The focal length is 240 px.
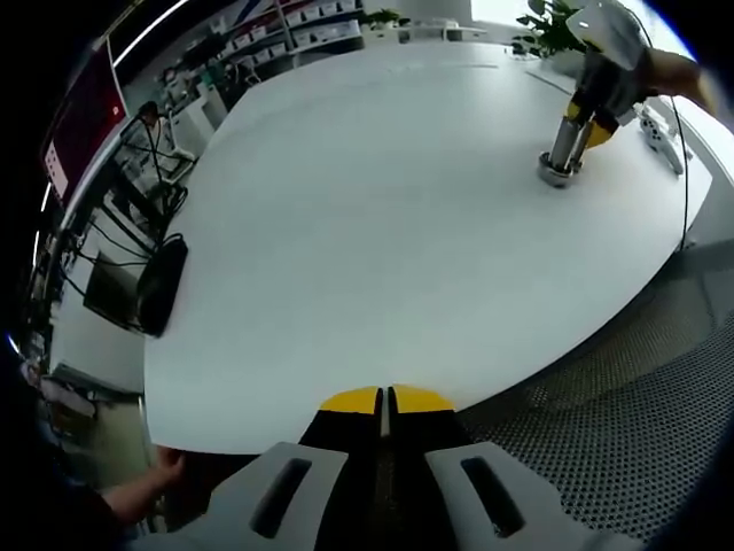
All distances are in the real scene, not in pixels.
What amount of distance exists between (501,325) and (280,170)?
270 mm

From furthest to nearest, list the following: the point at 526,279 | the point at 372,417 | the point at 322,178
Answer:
the point at 322,178 → the point at 526,279 → the point at 372,417

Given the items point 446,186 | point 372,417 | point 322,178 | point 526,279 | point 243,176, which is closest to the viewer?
point 372,417

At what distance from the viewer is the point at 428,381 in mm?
126

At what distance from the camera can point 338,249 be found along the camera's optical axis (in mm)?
177

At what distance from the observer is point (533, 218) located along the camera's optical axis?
162mm

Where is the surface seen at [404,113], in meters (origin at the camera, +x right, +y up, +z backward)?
(0.033, 0.223, -0.270)

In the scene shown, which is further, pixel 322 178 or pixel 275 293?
pixel 322 178

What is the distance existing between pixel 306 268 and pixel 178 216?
0.917ft

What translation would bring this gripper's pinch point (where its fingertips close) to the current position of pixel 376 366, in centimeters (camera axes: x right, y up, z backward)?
(0.1, 0.0, -1.0)

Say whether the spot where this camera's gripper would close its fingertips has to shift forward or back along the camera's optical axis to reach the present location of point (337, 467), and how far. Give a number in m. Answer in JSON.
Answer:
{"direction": "back", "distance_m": 0.071}

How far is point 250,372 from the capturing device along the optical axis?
143mm

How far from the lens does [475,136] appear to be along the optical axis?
224 millimetres

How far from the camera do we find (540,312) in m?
0.130

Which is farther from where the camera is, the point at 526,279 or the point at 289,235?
the point at 289,235

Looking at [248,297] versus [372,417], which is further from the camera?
[248,297]

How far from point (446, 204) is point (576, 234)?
0.116m

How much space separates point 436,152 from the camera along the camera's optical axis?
21.6cm

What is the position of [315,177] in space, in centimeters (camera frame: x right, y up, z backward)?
(-6.4, 10.3, -22.5)

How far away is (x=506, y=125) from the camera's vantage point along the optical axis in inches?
9.15

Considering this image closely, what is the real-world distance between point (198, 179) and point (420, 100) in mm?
382

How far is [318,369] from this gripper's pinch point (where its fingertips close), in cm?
3.8

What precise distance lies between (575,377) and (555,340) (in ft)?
0.099

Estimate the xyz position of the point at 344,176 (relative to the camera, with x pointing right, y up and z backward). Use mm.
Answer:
(-33, 99, -217)

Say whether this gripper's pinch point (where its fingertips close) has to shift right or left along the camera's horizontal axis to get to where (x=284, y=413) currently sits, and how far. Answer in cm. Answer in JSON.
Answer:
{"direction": "left", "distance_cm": 5.7}

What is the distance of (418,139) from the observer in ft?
0.758

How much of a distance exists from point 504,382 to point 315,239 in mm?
166
